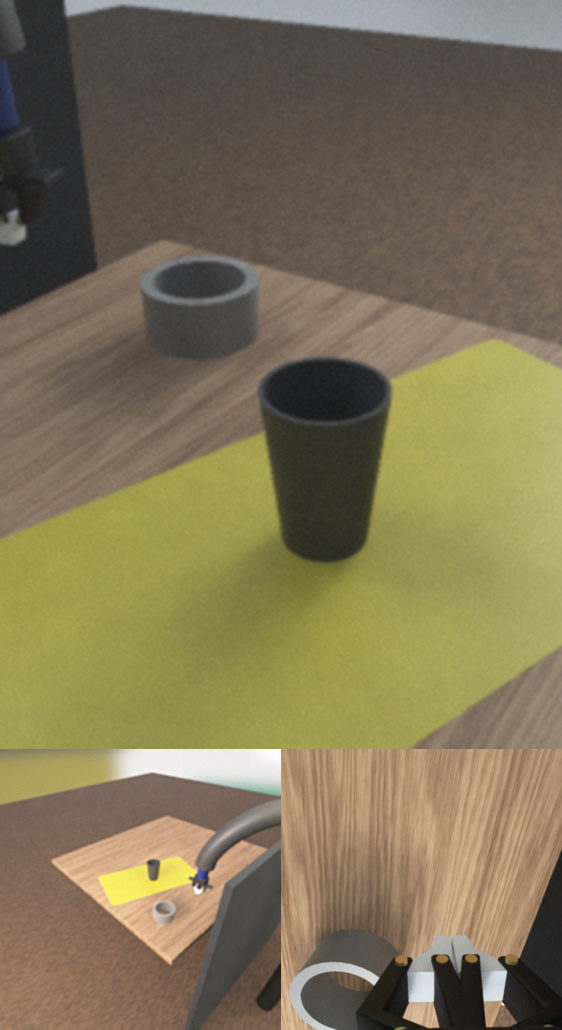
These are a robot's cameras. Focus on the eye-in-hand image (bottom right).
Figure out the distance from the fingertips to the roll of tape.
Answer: around 7.8 inches
